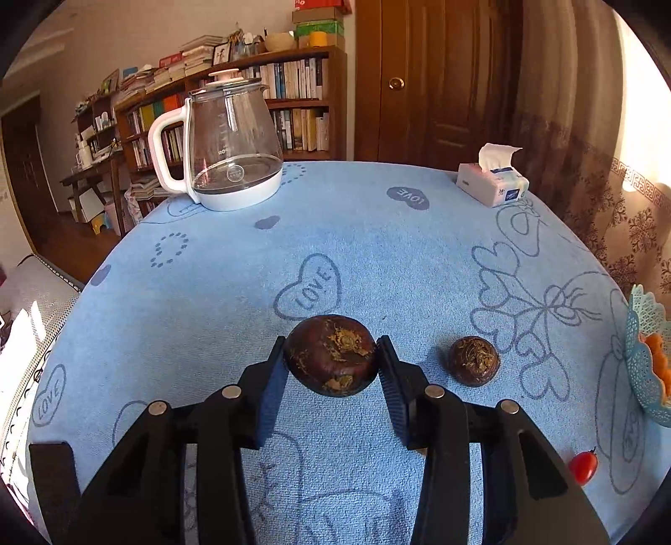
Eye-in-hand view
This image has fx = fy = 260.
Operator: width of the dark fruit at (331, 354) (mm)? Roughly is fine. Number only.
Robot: 39
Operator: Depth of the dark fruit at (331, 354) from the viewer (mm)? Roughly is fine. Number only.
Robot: 99
